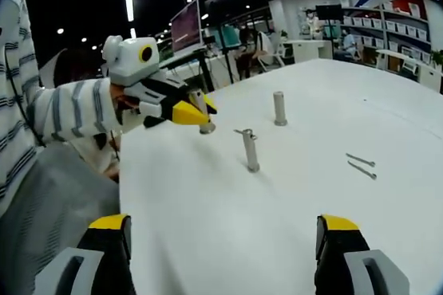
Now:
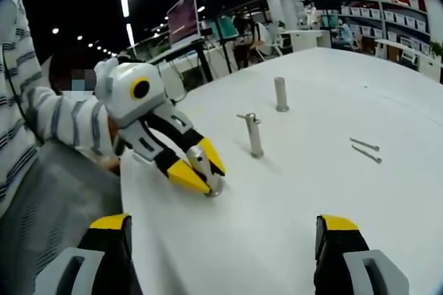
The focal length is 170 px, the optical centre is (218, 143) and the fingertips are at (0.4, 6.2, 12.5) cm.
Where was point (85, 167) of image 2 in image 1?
[85, 171]
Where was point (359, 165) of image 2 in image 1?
[354, 180]
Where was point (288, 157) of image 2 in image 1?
[284, 172]
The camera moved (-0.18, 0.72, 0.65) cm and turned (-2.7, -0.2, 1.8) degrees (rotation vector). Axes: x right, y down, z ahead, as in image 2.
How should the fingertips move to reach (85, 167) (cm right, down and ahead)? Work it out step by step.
In image 1: (85, 171)
Lens distortion: too large to triangulate
Depth by eye ≈ 23.5 cm
Right of the camera ≈ -23.9 cm
Down from the camera ≈ 4.2 cm
From the fingertips = (right, down, depth) - fingertips = (-23.9, 4.2, 23.5) - (0.4, 6.2, 12.5) = (-24.3, -2.0, 11.0) cm
Would the fingertips close on that exact spot? no
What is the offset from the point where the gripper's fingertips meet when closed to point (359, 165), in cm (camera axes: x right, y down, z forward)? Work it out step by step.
In image 1: (354, 180)
Lens distortion: too large to triangulate
Depth by eye ≈ 16.0 cm
Right of the camera ≈ 17.9 cm
Down from the camera ≈ 2.8 cm
From the fingertips = (right, down, depth) - fingertips = (17.9, 2.8, 16.0) - (0.4, 6.2, 12.5) = (17.5, -3.4, 3.5) cm
Would the fingertips close on that exact spot? no
